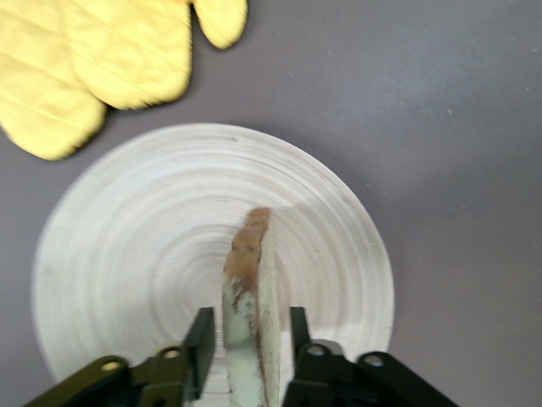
Query: Which has more distance from the camera: the surface at (x=269, y=87) or the surface at (x=241, y=376)?
Result: The surface at (x=269, y=87)
Query: What is the distance between the camera and the can located at (x=160, y=151)?
Result: I can't see the can here.
Query: Tell me if the plate located at (x=128, y=255) is beyond 10 centimeters from the camera.
Result: Yes
Query: does the surface at (x=57, y=201) exceed 70 centimeters in distance from the camera
Result: No
